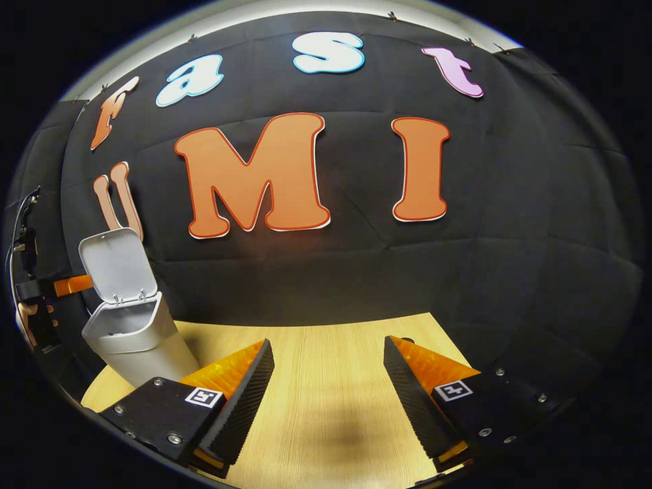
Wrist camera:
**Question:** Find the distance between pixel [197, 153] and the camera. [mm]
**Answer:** 405 millimeters

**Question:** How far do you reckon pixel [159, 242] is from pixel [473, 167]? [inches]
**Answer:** 36 inches

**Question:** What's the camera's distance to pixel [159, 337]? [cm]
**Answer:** 28 centimeters

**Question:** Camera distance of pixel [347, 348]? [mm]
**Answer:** 516 millimeters

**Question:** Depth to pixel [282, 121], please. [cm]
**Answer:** 41 centimeters

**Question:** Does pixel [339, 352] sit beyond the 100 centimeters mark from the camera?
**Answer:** no

